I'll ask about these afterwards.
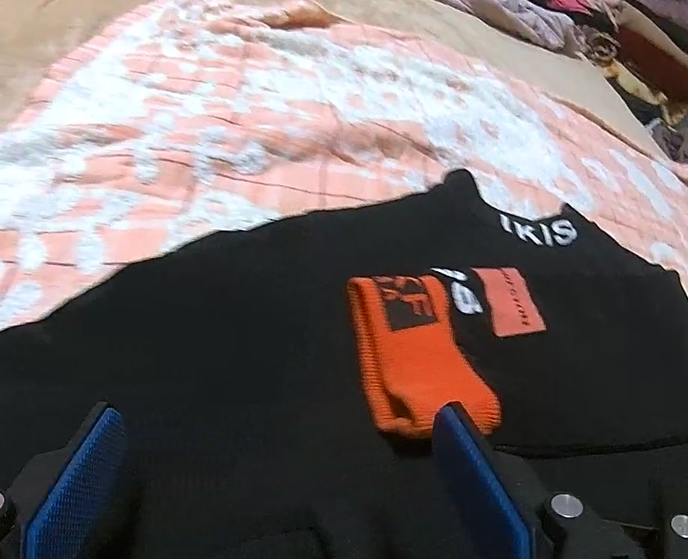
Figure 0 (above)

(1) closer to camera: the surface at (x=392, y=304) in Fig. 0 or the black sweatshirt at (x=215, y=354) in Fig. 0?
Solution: the black sweatshirt at (x=215, y=354) in Fig. 0
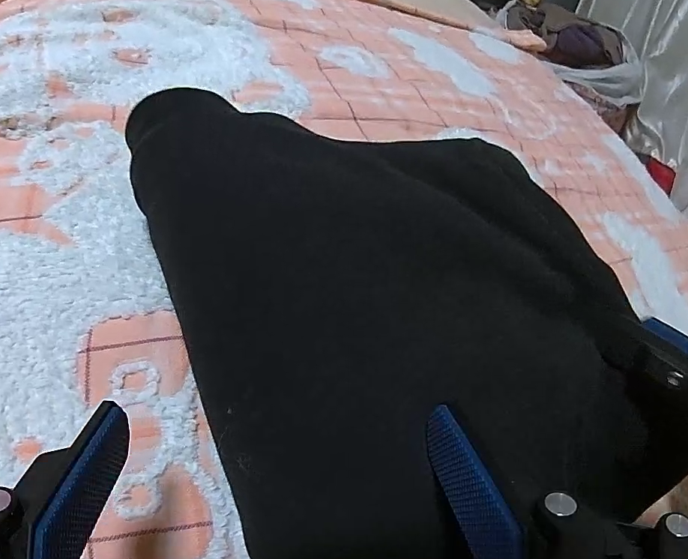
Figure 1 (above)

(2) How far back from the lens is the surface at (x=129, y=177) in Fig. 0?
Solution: 23.7 cm
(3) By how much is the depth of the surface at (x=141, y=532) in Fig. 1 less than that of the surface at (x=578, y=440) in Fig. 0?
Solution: 8.9 cm
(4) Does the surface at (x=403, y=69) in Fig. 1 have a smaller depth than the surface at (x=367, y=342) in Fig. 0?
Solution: no
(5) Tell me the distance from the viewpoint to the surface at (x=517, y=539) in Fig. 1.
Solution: 6.8 cm
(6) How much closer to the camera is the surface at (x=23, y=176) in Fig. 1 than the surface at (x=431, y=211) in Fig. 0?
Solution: 8.5 cm
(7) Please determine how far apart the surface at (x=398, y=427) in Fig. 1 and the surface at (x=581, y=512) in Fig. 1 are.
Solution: 6.4 cm
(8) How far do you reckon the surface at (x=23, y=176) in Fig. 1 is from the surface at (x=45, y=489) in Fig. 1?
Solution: 19.6 cm
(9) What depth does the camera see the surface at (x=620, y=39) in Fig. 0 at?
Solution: 136.9 cm
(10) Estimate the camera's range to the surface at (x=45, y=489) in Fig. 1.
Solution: 6.7 cm
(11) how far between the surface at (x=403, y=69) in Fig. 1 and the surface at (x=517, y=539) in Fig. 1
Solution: 40.9 cm
